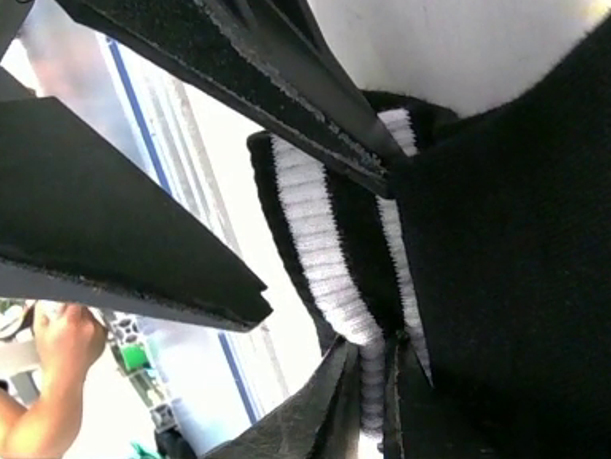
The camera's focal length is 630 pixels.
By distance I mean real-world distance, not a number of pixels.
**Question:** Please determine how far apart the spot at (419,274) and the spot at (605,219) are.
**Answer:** about 47 mm

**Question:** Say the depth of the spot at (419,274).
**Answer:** about 125 mm

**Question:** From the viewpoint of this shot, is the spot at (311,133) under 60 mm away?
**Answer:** no

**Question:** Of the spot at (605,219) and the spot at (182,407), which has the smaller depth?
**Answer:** the spot at (605,219)

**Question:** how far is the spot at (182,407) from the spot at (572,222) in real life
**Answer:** about 679 mm

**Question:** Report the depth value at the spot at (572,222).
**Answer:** about 90 mm

